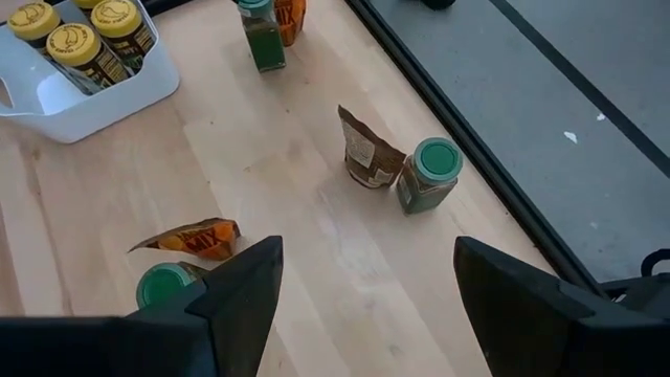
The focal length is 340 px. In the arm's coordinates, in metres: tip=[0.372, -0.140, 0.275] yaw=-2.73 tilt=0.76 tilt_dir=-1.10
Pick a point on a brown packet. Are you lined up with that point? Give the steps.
Brown packet: at (373, 158)
Where the gripper would land, going straight down: (361, 308)
Offset right in the picture ≈ 0.017 m
Offset up in the picture ≈ 0.146 m
Picture right, in the arm's axes = (cos(yaw), sin(yaw)) = (cos(-2.73), sin(-2.73)) = (-0.916, -0.400)
Picture up, in the arm's axes = (-sin(yaw), cos(yaw)) = (0.400, -0.916)
Move = offset right * picture right + offset up * picture up = 0.017 * (-0.916, -0.400) + 0.146 * (0.400, -0.916) = (0.043, -0.141) m
Goal = tip + move = (0.372, -0.140) + (0.043, -0.141) = (0.415, -0.281) m
Distance to move = sqrt(0.043^2 + (-0.141)^2) = 0.147 m
Lined up (within 0.02 m)? 0.147 >= 0.02, so no
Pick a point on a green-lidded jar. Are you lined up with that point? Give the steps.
Green-lidded jar: at (431, 169)
Where the gripper would land, going straight down: (361, 308)
Offset right in the picture ≈ 0.067 m
Offset up in the picture ≈ 0.113 m
Picture right, in the arm's axes = (cos(yaw), sin(yaw)) = (cos(-2.73), sin(-2.73)) = (-0.916, -0.400)
Picture up, in the arm's axes = (-sin(yaw), cos(yaw)) = (0.400, -0.916)
Move = offset right * picture right + offset up * picture up = 0.067 * (-0.916, -0.400) + 0.113 * (0.400, -0.916) = (-0.016, -0.130) m
Goal = tip + move = (0.372, -0.140) + (-0.016, -0.130) = (0.356, -0.270) m
Distance to move = sqrt((-0.016)^2 + (-0.130)^2) = 0.131 m
Lined up (within 0.02 m)? 0.131 >= 0.02, so no
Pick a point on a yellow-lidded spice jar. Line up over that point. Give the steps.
Yellow-lidded spice jar: at (119, 25)
Where the gripper would land, going straight down: (361, 308)
Offset right in the picture ≈ -0.258 m
Offset up in the picture ≈ 0.285 m
Picture right, in the arm's axes = (cos(yaw), sin(yaw)) = (cos(-2.73), sin(-2.73)) = (-0.916, -0.400)
Picture up, in the arm's axes = (-sin(yaw), cos(yaw)) = (0.400, -0.916)
Move = offset right * picture right + offset up * picture up = -0.258 * (-0.916, -0.400) + 0.285 * (0.400, -0.916) = (0.350, -0.158) m
Goal = tip + move = (0.372, -0.140) + (0.350, -0.158) = (0.722, -0.298) m
Distance to move = sqrt(0.350^2 + (-0.158)^2) = 0.384 m
Already lined up (within 0.02 m)? 0.384 >= 0.02, so no
